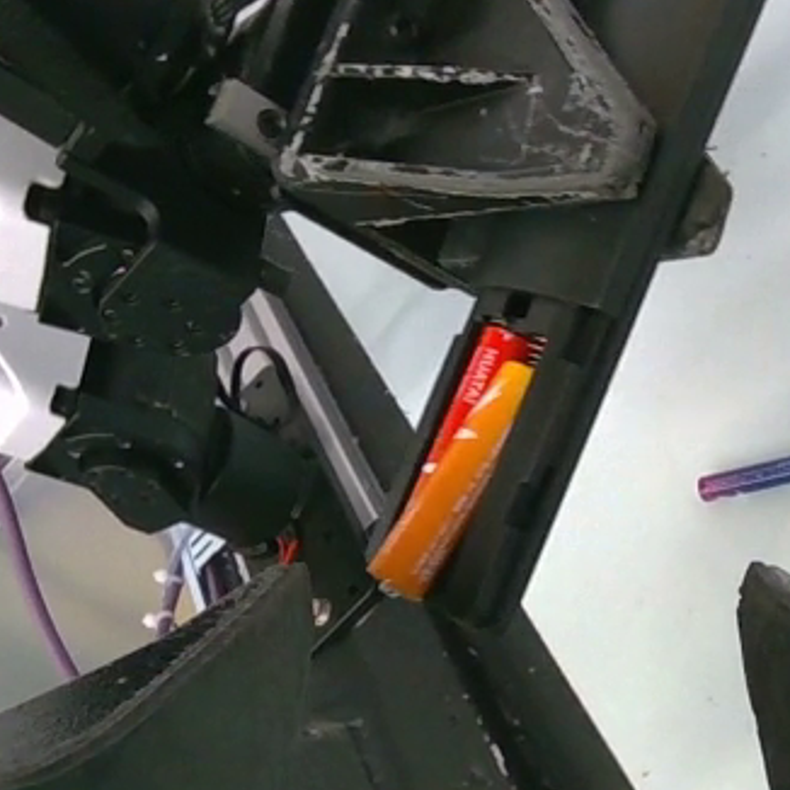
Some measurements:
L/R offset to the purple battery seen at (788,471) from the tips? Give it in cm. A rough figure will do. 10 centimeters to the right
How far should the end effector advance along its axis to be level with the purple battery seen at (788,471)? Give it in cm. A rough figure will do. Approximately 15 centimeters
